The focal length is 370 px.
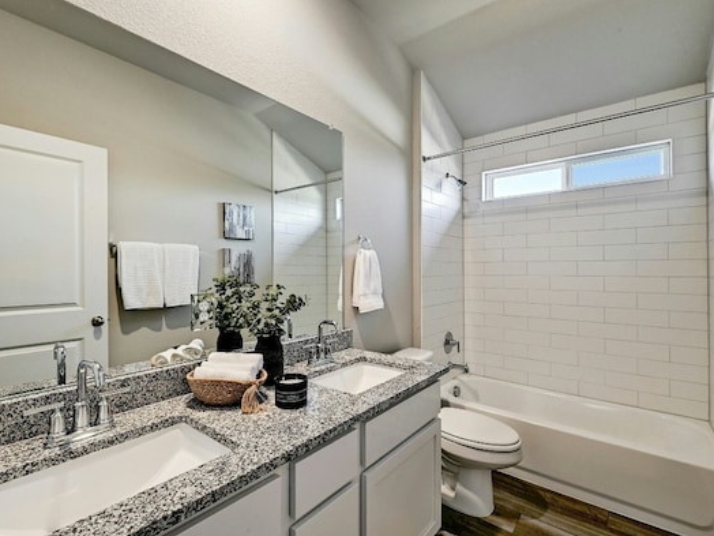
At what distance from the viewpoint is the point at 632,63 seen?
7.95ft

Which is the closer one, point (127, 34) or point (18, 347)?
point (18, 347)

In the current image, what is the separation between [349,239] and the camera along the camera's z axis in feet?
6.97

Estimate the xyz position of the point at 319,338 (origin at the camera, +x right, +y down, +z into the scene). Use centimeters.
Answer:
(-19, 35, 185)

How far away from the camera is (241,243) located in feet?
5.07

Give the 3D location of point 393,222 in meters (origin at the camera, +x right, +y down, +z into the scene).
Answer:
(0.23, -0.31, 2.51)

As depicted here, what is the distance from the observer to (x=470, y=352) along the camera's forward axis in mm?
3370

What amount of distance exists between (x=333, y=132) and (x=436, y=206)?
4.01ft

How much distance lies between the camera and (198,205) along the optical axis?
138cm

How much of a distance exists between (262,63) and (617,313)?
283 cm

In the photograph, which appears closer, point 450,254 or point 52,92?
point 52,92

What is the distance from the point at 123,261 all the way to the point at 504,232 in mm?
2859

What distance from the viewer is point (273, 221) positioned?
1.70 m

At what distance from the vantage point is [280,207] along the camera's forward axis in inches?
68.3

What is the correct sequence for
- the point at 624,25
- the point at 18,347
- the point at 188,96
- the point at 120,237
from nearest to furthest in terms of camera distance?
1. the point at 18,347
2. the point at 120,237
3. the point at 188,96
4. the point at 624,25

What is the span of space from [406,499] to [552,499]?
1.26m

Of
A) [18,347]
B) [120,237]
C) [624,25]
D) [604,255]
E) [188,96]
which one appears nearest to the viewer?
[18,347]

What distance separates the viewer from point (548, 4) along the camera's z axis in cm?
215

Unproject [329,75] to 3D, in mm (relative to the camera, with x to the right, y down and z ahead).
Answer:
(-158, -1051, 1997)

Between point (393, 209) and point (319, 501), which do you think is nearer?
point (319, 501)

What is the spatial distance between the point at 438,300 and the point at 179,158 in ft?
7.17

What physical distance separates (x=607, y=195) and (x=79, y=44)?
315 cm

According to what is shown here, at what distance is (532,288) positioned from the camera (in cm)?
309
